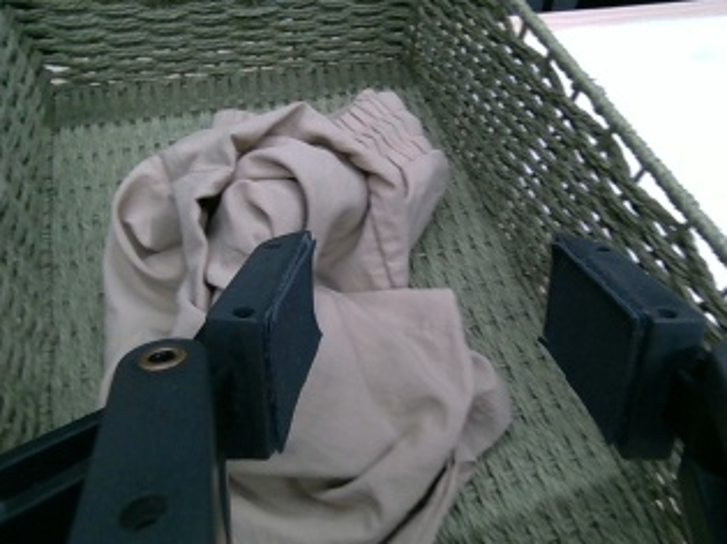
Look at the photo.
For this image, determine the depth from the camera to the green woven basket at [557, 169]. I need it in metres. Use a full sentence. The scene depth at the green woven basket at [557, 169] is 0.236 metres.
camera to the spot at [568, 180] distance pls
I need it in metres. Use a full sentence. The estimated depth of the spot at [568, 180] from the camera is 0.230 metres.
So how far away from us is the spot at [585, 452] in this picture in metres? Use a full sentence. In this image, the depth of the spot at [585, 452] is roughly 0.233 metres.
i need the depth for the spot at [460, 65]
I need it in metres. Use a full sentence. The camera is separated from the spot at [460, 65] by 0.307 metres.
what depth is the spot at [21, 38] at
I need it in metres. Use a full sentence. The spot at [21, 38] lies at roughly 0.309 metres from the camera.
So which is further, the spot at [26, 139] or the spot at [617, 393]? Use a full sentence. Comparing the spot at [26, 139] with the spot at [617, 393], the object at greater depth is the spot at [26, 139].
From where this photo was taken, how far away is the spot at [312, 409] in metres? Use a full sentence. The picture puts the spot at [312, 409] at a depth of 0.170 metres.
